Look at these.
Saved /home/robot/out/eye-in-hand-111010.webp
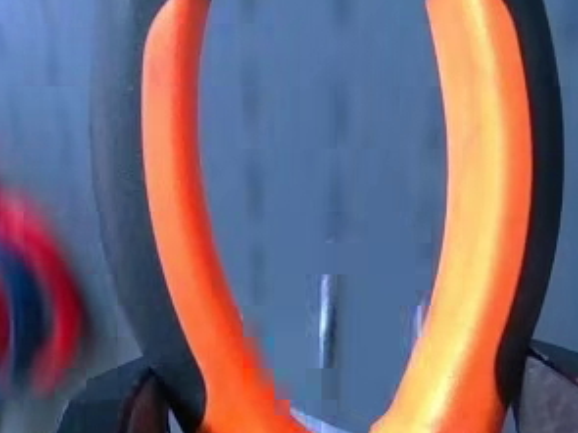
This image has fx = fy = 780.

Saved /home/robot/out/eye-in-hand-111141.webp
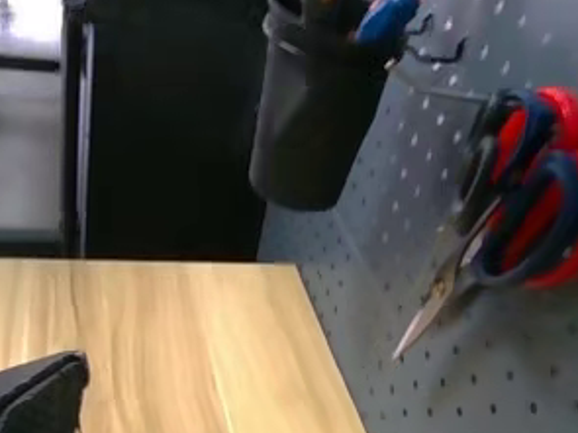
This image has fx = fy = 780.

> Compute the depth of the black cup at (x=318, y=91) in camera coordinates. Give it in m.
0.431 m
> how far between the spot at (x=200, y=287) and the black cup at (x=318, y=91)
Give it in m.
0.282 m
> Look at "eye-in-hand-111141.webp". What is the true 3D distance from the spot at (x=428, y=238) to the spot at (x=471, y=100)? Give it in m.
0.084 m
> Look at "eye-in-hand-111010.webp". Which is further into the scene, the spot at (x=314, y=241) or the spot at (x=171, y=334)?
the spot at (x=314, y=241)
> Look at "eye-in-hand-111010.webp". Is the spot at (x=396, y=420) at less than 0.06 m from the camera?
no
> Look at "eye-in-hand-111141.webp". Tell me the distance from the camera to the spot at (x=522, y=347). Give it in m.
0.360 m
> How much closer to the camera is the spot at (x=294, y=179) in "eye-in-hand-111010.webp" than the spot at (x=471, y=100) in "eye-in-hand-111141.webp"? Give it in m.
0.234 m
